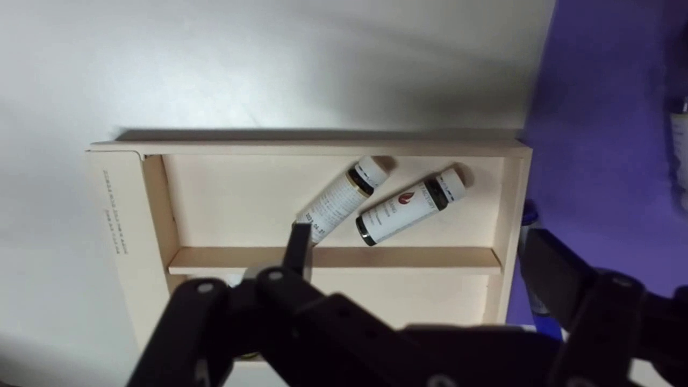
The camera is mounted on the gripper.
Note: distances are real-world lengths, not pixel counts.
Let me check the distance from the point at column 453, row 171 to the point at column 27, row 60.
0.290 m.

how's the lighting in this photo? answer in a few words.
dim and uneven, with shadows

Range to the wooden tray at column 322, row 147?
0.258 m.

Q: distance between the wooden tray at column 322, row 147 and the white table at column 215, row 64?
0.088 m.

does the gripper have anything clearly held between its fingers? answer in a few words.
no, nothing clearly held

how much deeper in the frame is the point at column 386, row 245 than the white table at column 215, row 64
0.046 m.

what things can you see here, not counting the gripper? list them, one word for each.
bottles, tray, table

